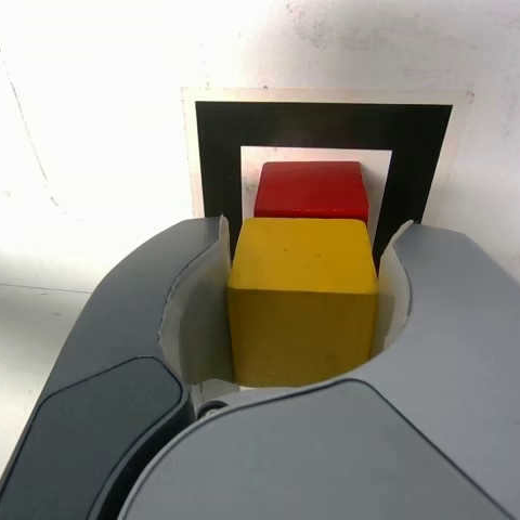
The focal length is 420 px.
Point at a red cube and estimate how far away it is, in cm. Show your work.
Location: (295, 190)
Edges: (259, 186), (365, 193)
Size in the image = √((365 − 259)² + (193 − 186)²) = 106 px
True size ≈ 3.8 cm
Depth = focal length × true size / size in the image = 420 × 3.8 / 106 = 15.1 cm
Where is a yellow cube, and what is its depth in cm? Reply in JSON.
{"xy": [302, 298], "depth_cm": 10.7}
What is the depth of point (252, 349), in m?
0.12
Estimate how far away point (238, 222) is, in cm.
20.0
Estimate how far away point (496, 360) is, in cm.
6.4
